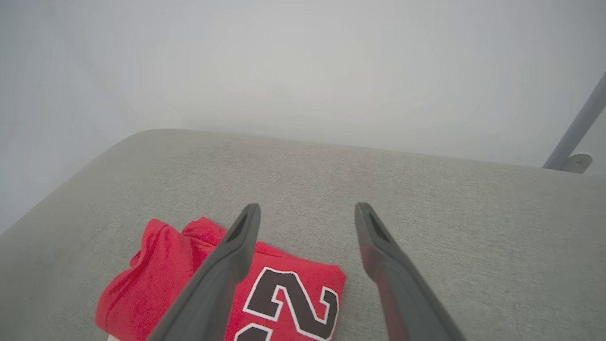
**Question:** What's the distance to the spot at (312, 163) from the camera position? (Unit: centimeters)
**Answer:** 38.0 cm

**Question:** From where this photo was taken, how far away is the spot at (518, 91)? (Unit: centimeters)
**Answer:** 39.8 cm

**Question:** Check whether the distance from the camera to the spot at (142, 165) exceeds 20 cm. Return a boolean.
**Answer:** true

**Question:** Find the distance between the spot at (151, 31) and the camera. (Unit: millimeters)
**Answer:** 548 mm

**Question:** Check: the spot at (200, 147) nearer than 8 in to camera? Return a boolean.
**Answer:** false

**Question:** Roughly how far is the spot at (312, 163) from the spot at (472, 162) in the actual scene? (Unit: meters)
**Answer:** 0.239 m

